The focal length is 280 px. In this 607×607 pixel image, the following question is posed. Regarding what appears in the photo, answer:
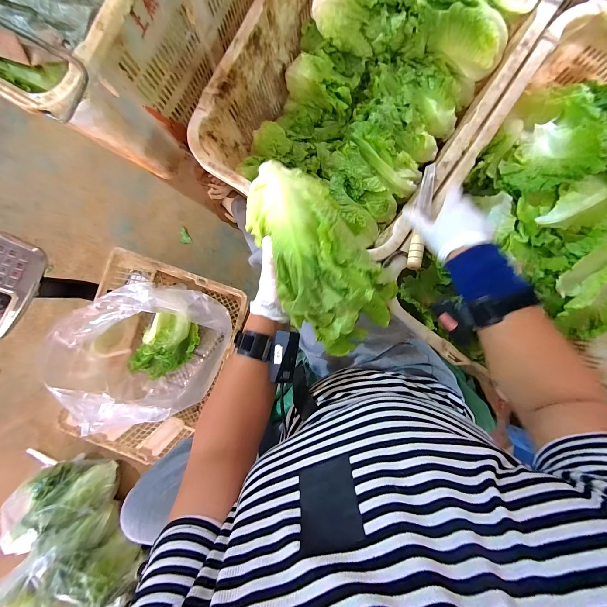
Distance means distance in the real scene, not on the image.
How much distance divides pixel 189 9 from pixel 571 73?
794 mm

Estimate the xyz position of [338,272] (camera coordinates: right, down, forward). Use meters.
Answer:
(0.038, -0.033, 0.303)

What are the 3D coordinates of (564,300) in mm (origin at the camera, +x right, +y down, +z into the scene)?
(523, -7, 559)

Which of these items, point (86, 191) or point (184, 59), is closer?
point (184, 59)

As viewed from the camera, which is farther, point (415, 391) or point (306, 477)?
point (415, 391)

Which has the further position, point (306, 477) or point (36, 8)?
point (36, 8)

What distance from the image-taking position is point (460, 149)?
517 mm

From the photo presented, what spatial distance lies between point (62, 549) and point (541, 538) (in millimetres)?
1156

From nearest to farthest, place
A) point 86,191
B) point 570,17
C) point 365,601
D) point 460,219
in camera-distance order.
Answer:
point 365,601
point 460,219
point 570,17
point 86,191

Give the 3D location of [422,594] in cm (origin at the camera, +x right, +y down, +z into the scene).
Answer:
(6.4, 15.6, 15.0)

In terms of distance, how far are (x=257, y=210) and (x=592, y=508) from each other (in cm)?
35.6

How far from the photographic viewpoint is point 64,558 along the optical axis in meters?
0.769

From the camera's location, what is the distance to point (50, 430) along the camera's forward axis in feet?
3.113

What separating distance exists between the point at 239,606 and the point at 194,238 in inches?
36.59

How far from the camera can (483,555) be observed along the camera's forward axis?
0.153 metres

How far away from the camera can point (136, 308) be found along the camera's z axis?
58.9cm

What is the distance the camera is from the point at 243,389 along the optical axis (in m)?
0.365

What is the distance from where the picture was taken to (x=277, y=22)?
1.968ft

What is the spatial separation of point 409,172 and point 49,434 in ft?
4.515

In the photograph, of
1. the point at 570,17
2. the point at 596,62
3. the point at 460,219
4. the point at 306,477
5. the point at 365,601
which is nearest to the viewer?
the point at 365,601

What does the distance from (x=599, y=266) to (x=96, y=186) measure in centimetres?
145.7

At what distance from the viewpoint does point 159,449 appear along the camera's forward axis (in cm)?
70.3

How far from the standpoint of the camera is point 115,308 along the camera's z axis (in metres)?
0.599
